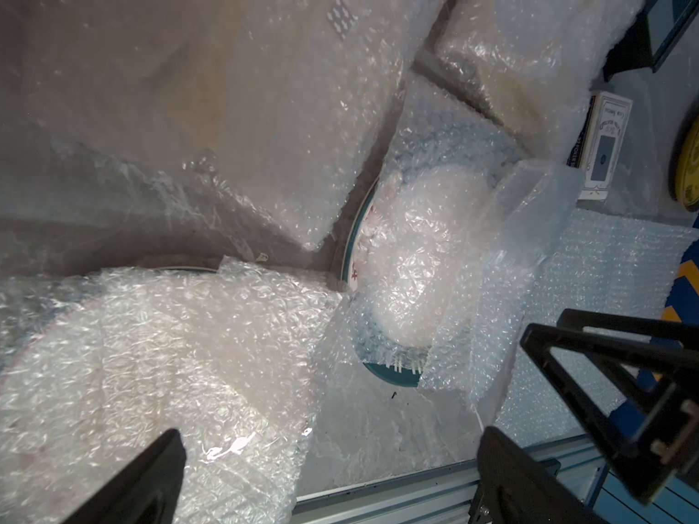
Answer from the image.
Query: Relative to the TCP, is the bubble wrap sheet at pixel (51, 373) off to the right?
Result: nope
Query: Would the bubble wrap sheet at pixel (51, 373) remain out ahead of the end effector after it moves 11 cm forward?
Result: nope
